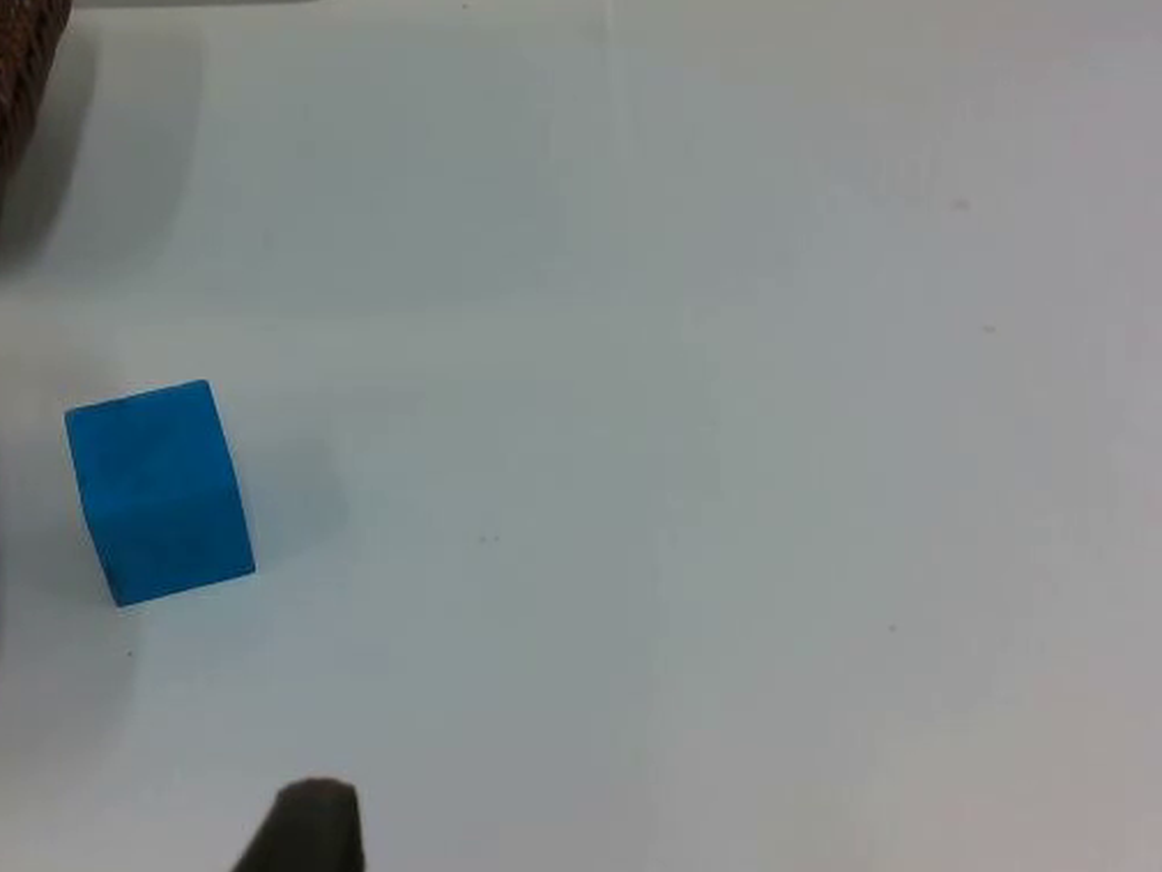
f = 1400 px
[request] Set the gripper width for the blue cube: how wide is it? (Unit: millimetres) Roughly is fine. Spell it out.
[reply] forty-eight millimetres
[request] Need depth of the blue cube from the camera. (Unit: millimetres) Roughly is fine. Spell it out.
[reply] four hundred forty-two millimetres
